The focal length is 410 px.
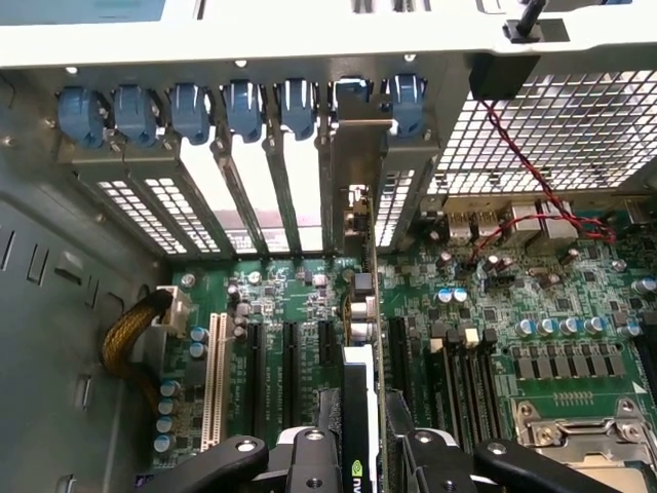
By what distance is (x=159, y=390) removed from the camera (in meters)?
0.224

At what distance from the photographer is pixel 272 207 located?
20.3 cm

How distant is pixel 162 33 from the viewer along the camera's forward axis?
12.3 cm

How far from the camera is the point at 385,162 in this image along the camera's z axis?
0.540 feet

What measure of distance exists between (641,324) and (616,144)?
0.115 meters

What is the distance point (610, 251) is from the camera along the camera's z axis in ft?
0.843

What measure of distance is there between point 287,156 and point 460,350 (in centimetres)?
14.4

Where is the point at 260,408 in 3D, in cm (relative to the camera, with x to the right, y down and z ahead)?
(-3.7, 8.7, 22.3)

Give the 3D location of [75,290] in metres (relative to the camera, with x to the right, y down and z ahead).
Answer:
(-0.107, 0.016, 0.169)

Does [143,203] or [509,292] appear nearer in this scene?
[143,203]

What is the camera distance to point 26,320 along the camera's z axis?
141 millimetres

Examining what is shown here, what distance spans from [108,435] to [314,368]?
107mm

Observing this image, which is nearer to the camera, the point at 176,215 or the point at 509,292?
the point at 176,215

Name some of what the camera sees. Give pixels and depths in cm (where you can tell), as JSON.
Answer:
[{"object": "thin green-and-black gpu card", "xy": [358, 339]}, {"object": "large green motherboard", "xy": [575, 298], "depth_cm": 24.5}]

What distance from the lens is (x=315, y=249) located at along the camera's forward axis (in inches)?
9.85

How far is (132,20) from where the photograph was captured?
31.6 centimetres

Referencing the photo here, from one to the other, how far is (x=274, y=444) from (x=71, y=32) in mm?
201

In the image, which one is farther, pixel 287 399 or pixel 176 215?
pixel 287 399
